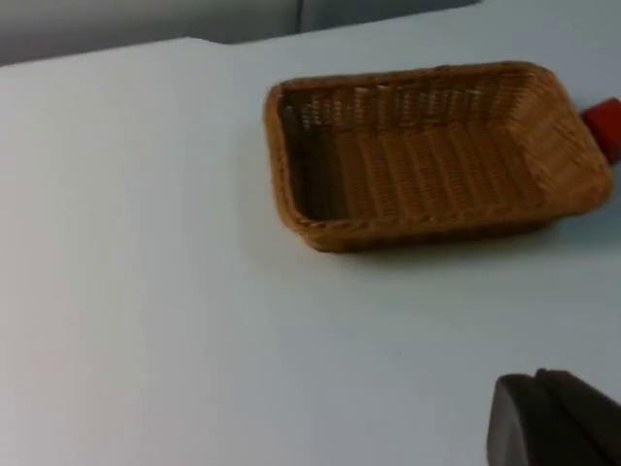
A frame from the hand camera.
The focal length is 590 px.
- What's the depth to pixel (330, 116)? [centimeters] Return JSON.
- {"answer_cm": 59}
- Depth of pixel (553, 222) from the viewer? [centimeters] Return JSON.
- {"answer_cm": 55}
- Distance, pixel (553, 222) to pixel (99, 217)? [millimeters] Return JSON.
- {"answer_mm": 414}
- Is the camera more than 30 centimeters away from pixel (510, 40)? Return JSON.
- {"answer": true}
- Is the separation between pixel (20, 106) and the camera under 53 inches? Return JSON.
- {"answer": true}
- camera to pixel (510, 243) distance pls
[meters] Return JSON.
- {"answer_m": 0.54}
